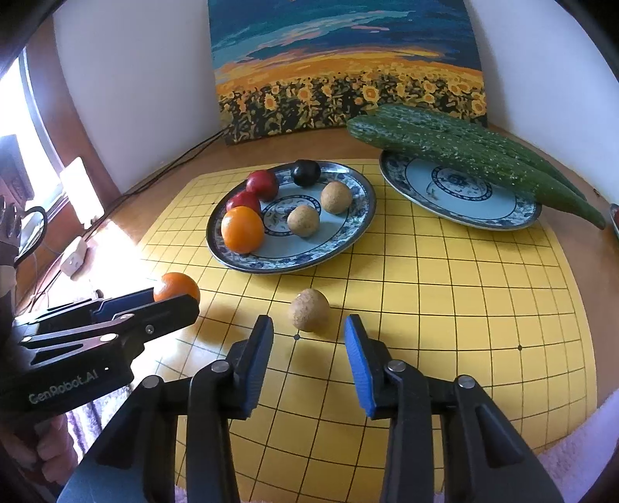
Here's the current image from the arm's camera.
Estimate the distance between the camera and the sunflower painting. ~302 millimeters
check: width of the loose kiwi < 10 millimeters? no
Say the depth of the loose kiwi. ~122 millimeters
